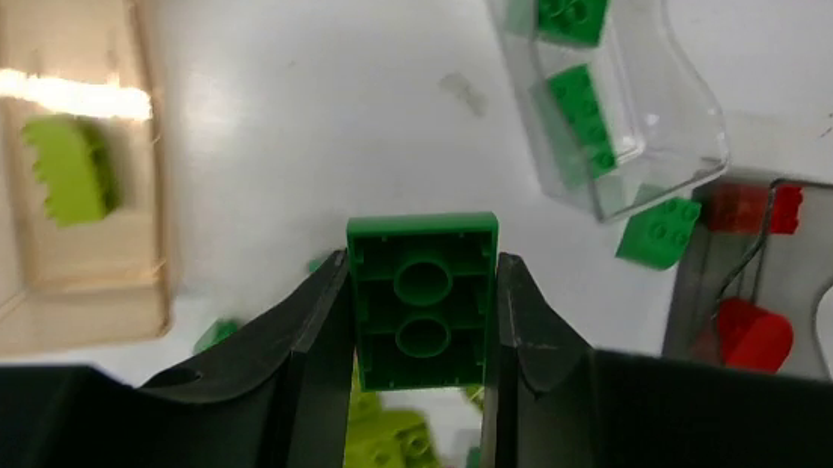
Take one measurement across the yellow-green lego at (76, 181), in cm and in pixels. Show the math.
Real size ~ 4.6 cm
Edge pixels: (56, 114), (89, 221)
Size in pixels = sqrt((89 - 56)**2 + (221 - 114)**2) = 112 px
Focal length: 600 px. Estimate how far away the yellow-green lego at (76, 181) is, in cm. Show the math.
Depth = focal length * real size / size in pixels = 600 * 4.6 / 112 = 24.6 cm
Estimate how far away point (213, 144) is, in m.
0.293
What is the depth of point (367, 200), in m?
0.318
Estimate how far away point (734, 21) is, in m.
0.362
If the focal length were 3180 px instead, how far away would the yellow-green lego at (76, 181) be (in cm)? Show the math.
Depth = focal length * real size / size in pixels = 3180 * 4.6 / 112 = 130.6 cm
